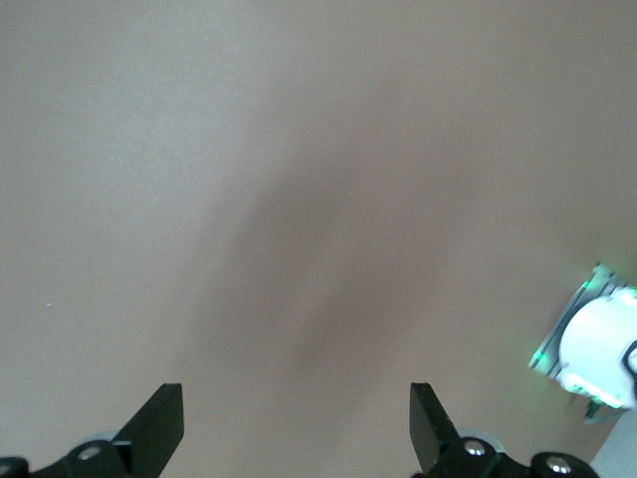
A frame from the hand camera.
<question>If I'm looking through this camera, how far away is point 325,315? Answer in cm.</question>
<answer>48.9 cm</answer>
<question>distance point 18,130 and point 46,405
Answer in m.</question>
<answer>0.293 m</answer>
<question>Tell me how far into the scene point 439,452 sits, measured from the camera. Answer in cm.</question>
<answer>11.2 cm</answer>
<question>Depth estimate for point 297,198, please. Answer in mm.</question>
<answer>448 mm</answer>
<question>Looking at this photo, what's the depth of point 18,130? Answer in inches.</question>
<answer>14.3 in</answer>
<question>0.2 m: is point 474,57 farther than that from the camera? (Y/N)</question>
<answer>Y</answer>
